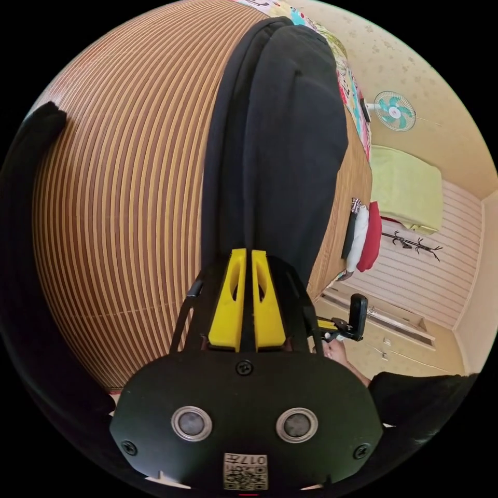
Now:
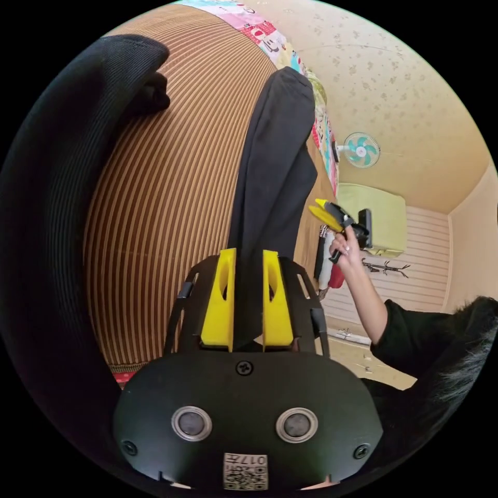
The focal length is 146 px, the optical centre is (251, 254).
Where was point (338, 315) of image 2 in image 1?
[365, 289]
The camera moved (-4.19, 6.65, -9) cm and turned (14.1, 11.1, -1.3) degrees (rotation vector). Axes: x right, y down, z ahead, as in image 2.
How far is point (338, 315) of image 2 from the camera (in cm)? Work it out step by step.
Match in image 1: (365, 289)
Lens distortion: too large to triangulate
Estimated depth ≈ 230.5 cm
